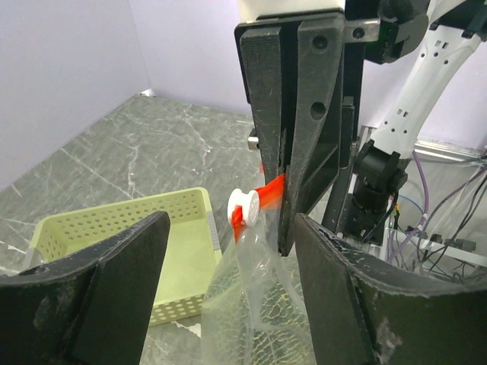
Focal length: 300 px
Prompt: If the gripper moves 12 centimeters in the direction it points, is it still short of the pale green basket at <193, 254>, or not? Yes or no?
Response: yes

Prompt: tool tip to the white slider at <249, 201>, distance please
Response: 0.031 meters away.

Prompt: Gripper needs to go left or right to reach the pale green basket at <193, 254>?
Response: Should be left.

